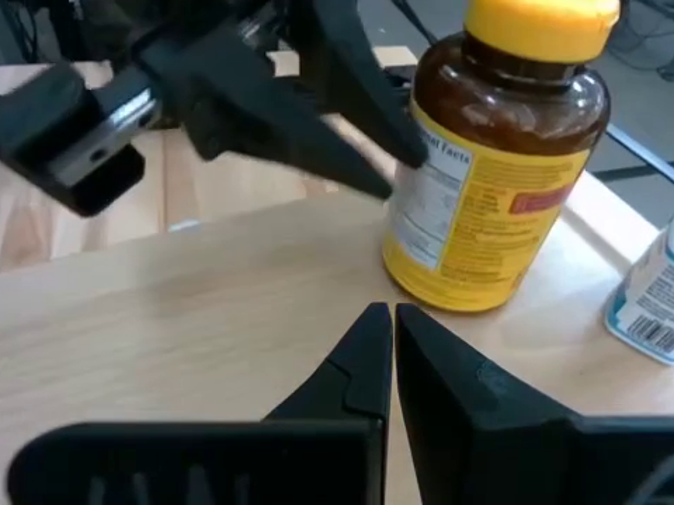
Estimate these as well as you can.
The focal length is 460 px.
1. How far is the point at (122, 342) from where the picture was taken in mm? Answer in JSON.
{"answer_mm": 200}
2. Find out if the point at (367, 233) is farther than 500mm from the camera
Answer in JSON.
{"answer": false}
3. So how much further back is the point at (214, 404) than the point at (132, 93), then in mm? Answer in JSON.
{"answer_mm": 40}
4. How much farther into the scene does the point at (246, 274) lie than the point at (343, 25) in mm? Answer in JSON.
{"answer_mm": 67}
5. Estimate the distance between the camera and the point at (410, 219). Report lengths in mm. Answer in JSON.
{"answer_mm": 191}
